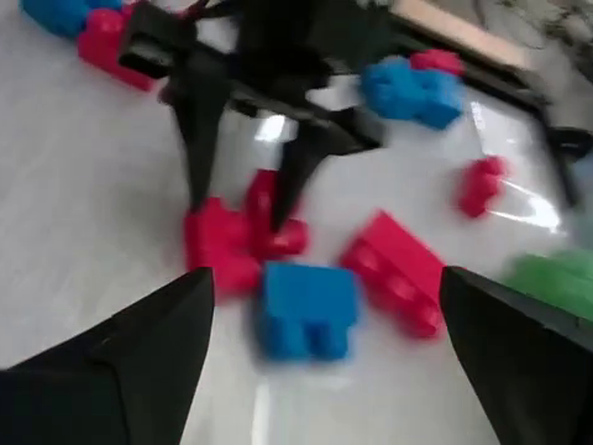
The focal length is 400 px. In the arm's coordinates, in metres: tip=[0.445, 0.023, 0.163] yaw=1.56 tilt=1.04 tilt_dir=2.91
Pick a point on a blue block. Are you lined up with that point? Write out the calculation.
Blue block: at (309, 298)
Where the gripper would land, going straight down: (210, 412)
Gap right in the image ≈ 0.051 m
Gap up in the image ≈ 0.067 m
Image right, in the arm's axes = (cos(yaw), sin(yaw)) = (cos(1.56), sin(1.56)) = (0.011, 1.000)
Image up, in the arm's axes = (-sin(yaw), cos(yaw)) = (-1.000, 0.011)
Move = gap right · image right + gap up · image up = 0.051 · (0.011, 1.000) + 0.067 · (-1.000, 0.011) = (-0.066, 0.052) m
New position = tip + move = (0.445, 0.023) + (-0.066, 0.052) = (0.379, 0.075) m
Length of the move = √((-0.066)² + 0.052²) = 0.084 m
Lined up (within 0.02 m)? 0.084 ≥ 0.02, so no
